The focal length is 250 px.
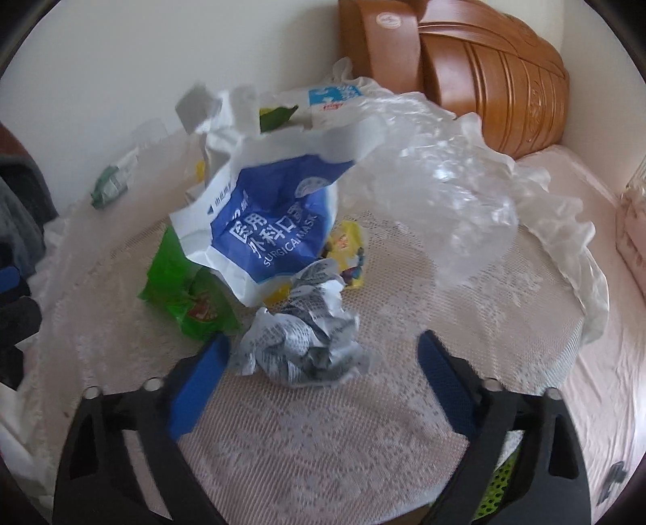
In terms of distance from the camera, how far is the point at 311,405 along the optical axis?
124mm

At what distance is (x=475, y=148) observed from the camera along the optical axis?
22.6cm

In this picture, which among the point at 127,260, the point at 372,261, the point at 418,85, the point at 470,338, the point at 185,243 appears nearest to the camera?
the point at 185,243

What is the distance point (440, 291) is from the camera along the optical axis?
0.153 metres

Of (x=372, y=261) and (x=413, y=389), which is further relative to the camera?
(x=372, y=261)

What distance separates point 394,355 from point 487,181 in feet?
0.432

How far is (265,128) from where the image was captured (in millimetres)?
277

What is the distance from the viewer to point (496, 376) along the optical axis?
0.383 feet

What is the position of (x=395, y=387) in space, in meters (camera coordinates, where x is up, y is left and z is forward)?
(-0.069, -0.041, 0.125)

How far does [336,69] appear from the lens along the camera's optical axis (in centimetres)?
38.4

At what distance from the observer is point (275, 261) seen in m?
0.122

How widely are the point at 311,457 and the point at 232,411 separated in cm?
5.4

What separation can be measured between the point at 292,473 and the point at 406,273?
0.479 feet

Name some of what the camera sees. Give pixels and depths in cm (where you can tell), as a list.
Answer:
- blue-and-white surgical mask bag (267, 226): 11.6 cm
- clear plastic bag (444, 182)
- green wrapper (186, 291): 12.0 cm
- crumpled newspaper ball (307, 339): 10.7 cm

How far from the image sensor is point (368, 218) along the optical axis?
0.192 m

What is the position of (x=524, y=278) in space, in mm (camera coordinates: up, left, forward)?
(-10, -159, 148)

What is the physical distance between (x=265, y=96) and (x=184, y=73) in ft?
0.570

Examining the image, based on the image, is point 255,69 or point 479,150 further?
point 255,69
